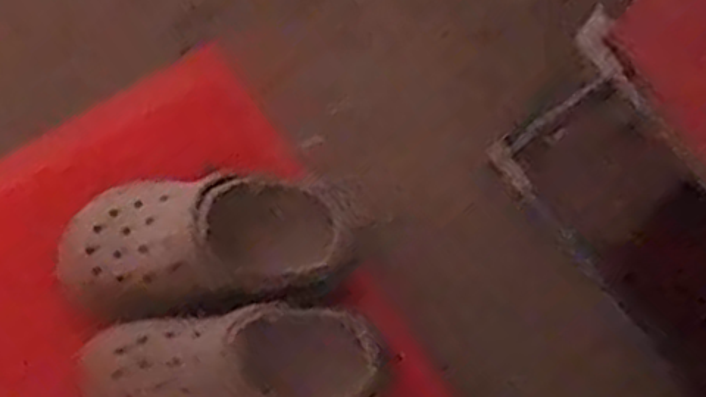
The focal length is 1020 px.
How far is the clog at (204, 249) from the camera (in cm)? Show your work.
Edges: (56, 261), (350, 229)
Actual size ≈ 18.7 cm
Size in pixels = √((350 − 56)² + (261 − 229)²) = 296 px
Distance = focal length × actual size ÷ size in pixels = 1020 × 18.7 ÷ 296 = 64.4 cm
